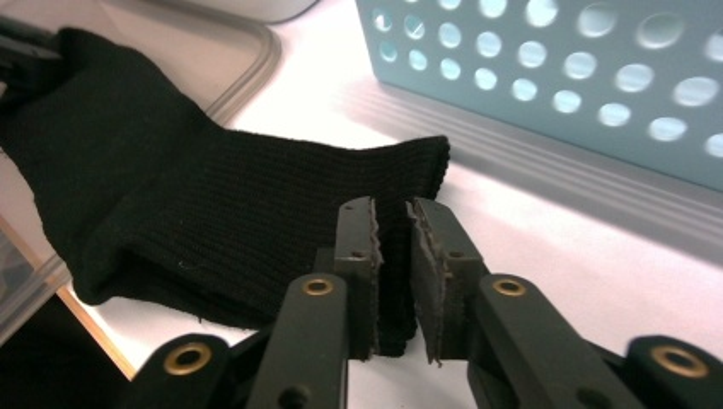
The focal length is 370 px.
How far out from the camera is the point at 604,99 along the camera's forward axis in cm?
11.8

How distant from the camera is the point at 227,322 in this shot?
109 mm

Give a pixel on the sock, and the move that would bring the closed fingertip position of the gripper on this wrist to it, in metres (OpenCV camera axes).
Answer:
(212, 196), offset (-0.064, -0.009, 0.027)

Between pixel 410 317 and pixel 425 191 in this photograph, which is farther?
pixel 425 191

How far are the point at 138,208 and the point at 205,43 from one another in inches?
5.39

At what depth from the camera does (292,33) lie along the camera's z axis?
0.220m

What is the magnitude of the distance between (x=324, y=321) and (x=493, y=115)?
4.96 inches

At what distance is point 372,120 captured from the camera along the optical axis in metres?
0.171

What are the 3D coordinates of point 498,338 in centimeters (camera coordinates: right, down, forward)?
(2.1, 2.1, 5.7)

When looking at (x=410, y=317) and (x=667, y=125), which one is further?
(x=667, y=125)

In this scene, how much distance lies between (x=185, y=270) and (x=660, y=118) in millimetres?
152

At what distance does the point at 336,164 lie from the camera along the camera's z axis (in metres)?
0.135

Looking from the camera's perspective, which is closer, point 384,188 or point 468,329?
point 468,329

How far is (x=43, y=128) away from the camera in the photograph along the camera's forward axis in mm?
194

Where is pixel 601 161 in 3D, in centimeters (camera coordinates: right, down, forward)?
(9.0, -1.6, 13.7)

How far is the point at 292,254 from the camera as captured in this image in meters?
0.113

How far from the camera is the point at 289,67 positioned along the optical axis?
8.02 inches

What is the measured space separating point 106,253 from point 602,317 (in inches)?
6.24
